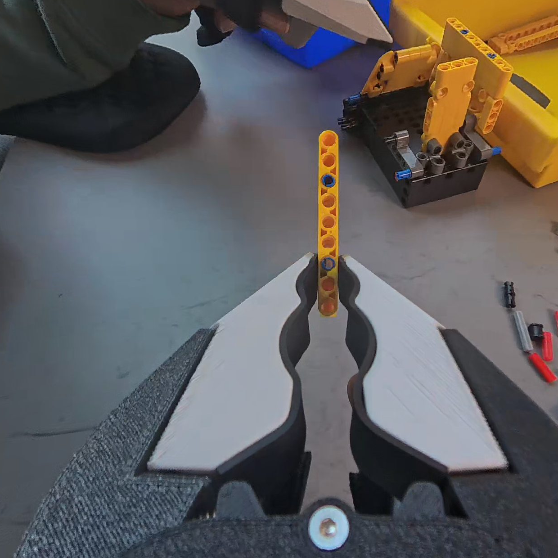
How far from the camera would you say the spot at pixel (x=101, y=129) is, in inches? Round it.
12
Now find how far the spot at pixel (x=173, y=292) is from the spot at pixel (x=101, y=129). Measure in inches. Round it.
6
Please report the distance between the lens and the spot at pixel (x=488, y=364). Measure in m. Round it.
0.08
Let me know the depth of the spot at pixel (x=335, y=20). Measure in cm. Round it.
20
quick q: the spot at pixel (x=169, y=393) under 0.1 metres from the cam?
yep
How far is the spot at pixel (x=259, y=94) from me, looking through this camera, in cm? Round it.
34
